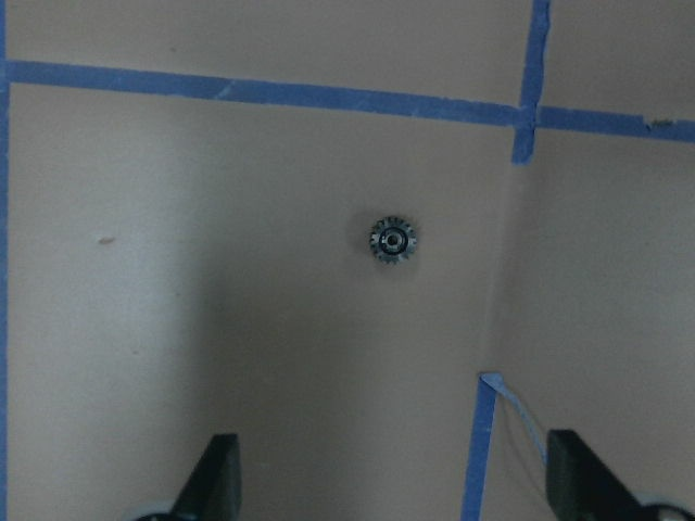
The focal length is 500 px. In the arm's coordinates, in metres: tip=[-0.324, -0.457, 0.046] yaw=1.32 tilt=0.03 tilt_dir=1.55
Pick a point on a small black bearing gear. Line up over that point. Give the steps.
Small black bearing gear: at (392, 239)
Going straight down, the gripper lands at: (371, 362)
Gap right in the image ≈ 0.011 m
Gap up in the image ≈ 0.059 m
Image right, in the arm's axes = (cos(yaw), sin(yaw)) = (cos(1.32), sin(1.32)) = (0.248, 0.969)
Image up, in the arm's axes = (-sin(yaw), cos(yaw)) = (-0.969, 0.248)
Move = gap right * image right + gap up * image up = 0.011 * (0.248, 0.969) + 0.059 * (-0.969, 0.248) = (-0.054, 0.025) m
New position = tip + move = (-0.324, -0.457) + (-0.054, 0.025) = (-0.378, -0.432) m
Distance to move = sqrt((-0.054)^2 + 0.025^2) = 0.060 m
Already lined up (within 0.02 m)? 0.060 >= 0.02, so no
